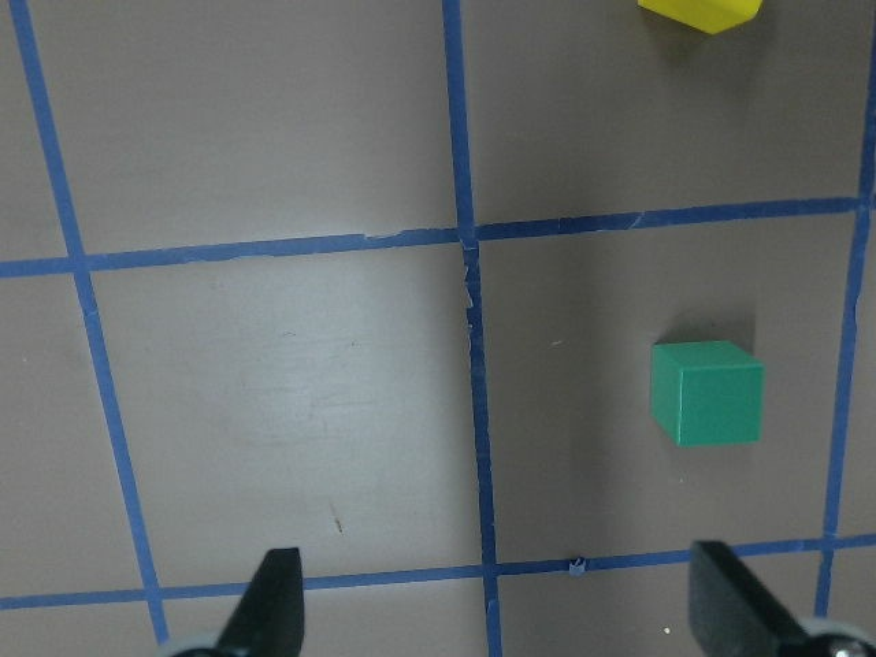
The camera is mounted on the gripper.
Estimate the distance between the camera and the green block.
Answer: approx. 36.1 cm
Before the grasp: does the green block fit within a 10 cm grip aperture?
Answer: yes
